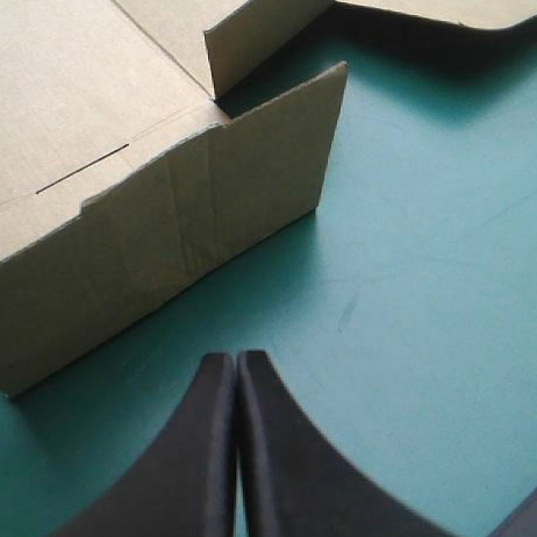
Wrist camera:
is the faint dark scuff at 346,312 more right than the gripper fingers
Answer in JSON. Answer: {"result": true}
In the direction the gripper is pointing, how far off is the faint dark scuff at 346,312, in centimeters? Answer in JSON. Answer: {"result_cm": 15}
